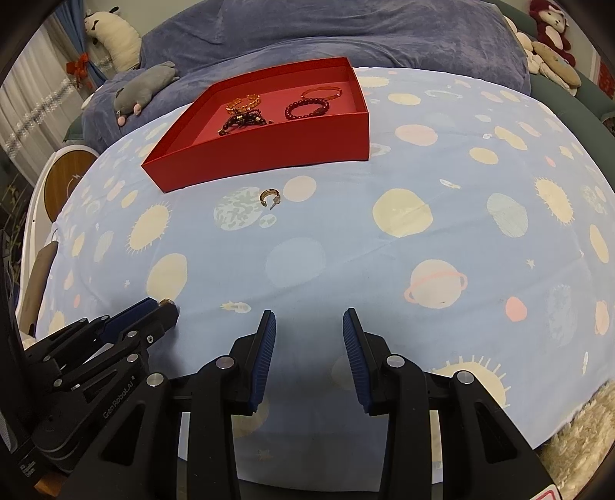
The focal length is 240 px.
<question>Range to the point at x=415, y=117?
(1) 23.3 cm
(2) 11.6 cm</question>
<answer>1</answer>
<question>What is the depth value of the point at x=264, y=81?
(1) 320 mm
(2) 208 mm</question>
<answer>1</answer>
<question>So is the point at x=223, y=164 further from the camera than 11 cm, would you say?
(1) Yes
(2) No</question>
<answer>1</answer>
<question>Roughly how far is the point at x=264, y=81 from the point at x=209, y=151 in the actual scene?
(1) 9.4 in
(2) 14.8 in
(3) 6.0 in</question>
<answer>1</answer>
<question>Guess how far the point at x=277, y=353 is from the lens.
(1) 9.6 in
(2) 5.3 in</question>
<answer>2</answer>
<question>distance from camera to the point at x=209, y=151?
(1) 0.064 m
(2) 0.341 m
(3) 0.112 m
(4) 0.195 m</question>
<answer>4</answer>
